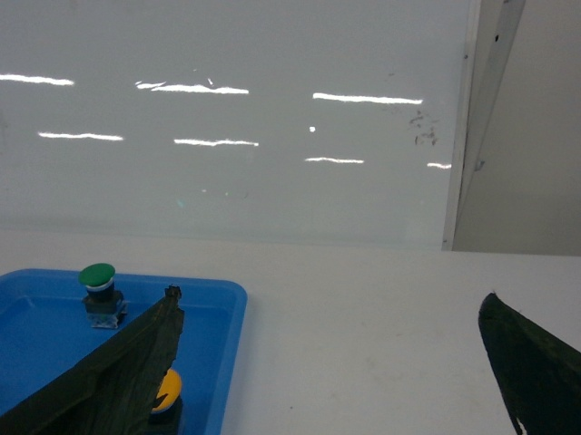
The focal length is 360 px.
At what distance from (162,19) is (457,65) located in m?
0.476

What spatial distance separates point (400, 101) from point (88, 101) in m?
0.513

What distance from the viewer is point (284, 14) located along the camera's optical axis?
56.8cm

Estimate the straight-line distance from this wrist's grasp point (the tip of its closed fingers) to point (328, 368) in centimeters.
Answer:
33.9

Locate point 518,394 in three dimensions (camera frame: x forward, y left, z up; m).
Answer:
(0.085, -0.052, -0.039)

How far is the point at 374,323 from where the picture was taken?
47.6 cm

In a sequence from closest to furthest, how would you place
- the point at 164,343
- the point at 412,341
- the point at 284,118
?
the point at 164,343 → the point at 412,341 → the point at 284,118

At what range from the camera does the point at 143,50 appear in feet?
1.888

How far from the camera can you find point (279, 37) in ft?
1.888

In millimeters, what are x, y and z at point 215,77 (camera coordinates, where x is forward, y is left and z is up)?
(588, 130, 242)

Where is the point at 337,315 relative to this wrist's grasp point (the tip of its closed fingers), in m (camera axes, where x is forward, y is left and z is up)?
(0.383, -0.045, -0.095)

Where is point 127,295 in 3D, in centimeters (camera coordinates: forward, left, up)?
(47.0, 21.7, -8.9)

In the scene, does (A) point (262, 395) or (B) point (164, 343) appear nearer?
(B) point (164, 343)

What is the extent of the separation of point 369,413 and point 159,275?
340 millimetres

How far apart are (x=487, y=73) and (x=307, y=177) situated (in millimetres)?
340

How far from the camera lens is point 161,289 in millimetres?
470

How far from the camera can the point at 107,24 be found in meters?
0.567

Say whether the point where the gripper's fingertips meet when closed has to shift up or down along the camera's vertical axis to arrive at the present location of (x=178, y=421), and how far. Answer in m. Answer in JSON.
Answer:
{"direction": "down", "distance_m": 0.141}

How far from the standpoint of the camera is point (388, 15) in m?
0.572

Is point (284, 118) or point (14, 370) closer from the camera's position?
point (14, 370)

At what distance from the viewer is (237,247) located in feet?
2.007

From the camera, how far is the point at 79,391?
6.5 centimetres

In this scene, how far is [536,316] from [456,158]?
0.919 ft

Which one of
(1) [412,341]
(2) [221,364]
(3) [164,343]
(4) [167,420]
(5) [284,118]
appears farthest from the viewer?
(5) [284,118]

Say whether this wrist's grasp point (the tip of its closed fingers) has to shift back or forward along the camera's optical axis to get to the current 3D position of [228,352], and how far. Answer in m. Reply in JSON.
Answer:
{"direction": "forward", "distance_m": 0.282}

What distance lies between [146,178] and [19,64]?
0.850ft

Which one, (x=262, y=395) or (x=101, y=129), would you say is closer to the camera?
(x=262, y=395)
